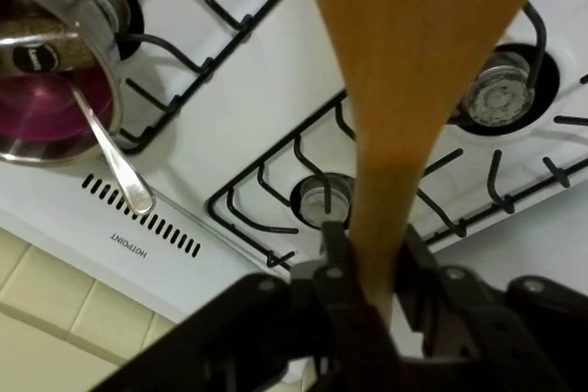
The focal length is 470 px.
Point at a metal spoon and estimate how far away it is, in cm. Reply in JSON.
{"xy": [116, 164], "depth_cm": 37.9}
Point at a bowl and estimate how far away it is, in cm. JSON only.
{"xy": [18, 156], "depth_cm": 40.2}
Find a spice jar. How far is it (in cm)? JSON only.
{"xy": [34, 50], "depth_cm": 34.3}
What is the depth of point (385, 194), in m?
0.135
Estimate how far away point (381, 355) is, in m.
0.089
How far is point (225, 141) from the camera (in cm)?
51.4
